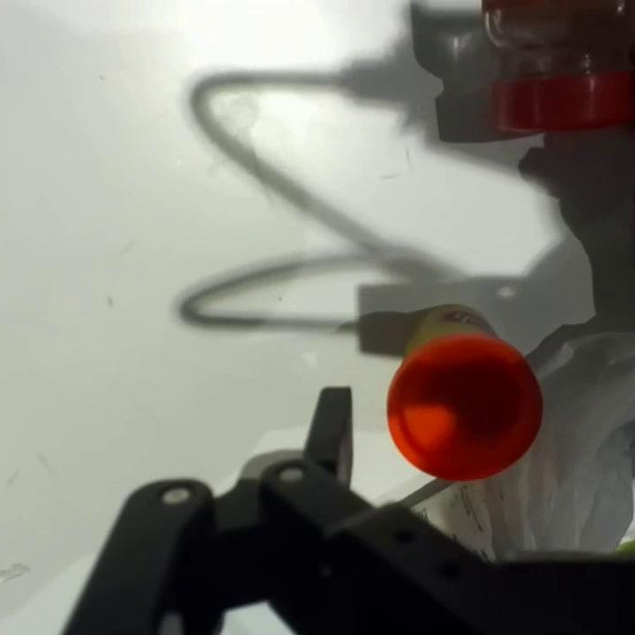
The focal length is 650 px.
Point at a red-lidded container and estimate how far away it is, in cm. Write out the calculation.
Location: (465, 409)
Edge pixels: (392, 378), (541, 413)
Apparent size = √((541 - 392)² + (413 - 378)²) = 153 px
Physical size ≈ 5.0 cm
Depth = focal length · physical size / apparent size = 650 · 5.0 / 153 = 21.2 cm
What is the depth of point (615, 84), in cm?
18.1
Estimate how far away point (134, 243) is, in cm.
24.6
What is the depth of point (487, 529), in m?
0.25
